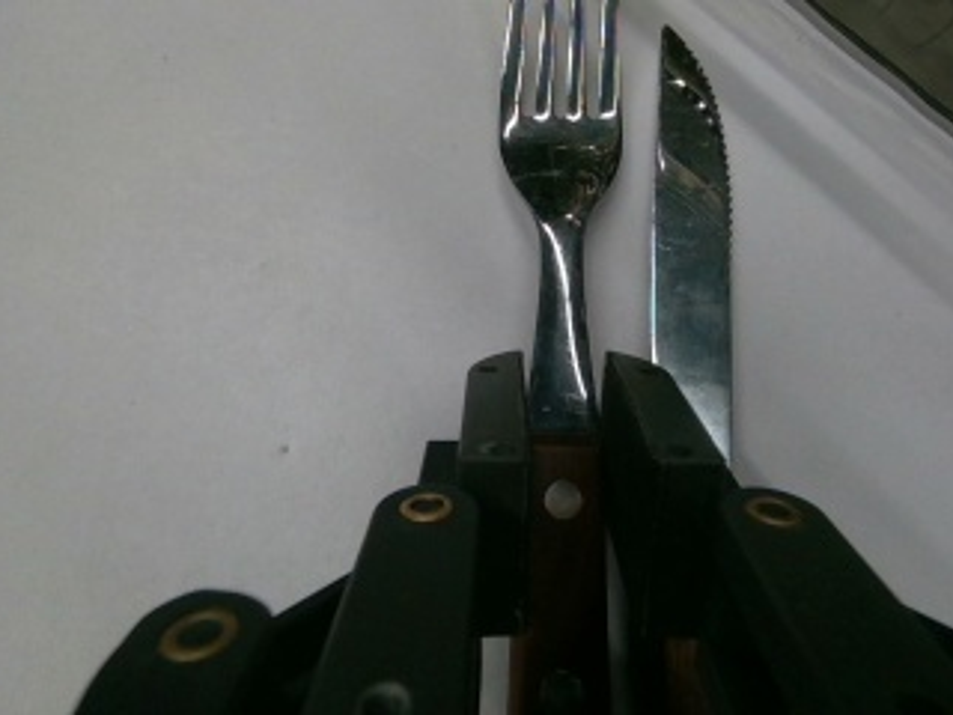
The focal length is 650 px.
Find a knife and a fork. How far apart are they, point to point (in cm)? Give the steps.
Knife: at (692, 171), depth ≈ 12.7 cm
Fork: at (561, 132), depth ≈ 12.3 cm
Offset across the image ≈ 2.7 cm
Depth offset = 12.7 - 12.3 = 0.4 cm
Straight-line distance = sqrt(offset across the image^2 + depth offset^2) = sqrt(2.7^2 + 0.4^2) = 2.7 cm
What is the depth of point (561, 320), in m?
0.102
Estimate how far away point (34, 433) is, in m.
0.110
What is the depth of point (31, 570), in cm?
10.3
